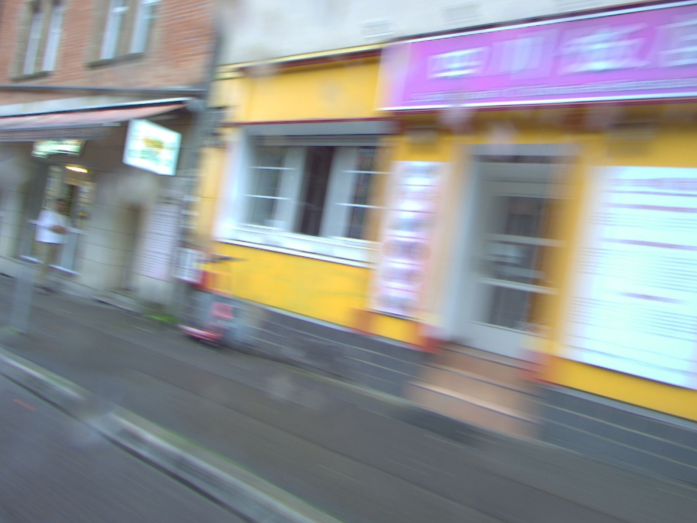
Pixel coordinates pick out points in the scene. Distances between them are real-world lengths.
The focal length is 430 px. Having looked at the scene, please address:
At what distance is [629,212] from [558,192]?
1.56 metres

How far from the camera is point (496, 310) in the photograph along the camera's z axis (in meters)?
6.80

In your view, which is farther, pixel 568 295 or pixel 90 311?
pixel 90 311

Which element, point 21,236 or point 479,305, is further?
point 21,236

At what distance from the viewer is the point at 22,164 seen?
10.5 meters

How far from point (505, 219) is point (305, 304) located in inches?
134

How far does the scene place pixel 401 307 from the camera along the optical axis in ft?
15.6

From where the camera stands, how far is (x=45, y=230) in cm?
860

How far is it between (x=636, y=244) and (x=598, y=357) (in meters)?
0.99

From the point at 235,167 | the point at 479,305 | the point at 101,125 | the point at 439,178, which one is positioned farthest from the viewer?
the point at 101,125

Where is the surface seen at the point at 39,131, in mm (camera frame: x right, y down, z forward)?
(-5241, -2119, 7362)

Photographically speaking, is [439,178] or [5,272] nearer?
[439,178]

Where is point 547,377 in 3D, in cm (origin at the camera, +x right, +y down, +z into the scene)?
(180, 101, 385)

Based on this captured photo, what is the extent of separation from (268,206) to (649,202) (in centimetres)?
569

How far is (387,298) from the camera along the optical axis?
16.0ft

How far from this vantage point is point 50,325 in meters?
6.14

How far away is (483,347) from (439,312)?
1265 mm

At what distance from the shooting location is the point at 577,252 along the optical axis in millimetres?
3957

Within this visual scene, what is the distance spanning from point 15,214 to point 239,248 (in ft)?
25.5

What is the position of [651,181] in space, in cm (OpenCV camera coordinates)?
(260, -66, 369)

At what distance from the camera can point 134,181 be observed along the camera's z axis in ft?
27.6

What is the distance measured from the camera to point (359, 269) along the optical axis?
17.2 feet

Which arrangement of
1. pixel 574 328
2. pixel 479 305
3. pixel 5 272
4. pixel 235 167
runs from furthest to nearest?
pixel 5 272, pixel 235 167, pixel 479 305, pixel 574 328
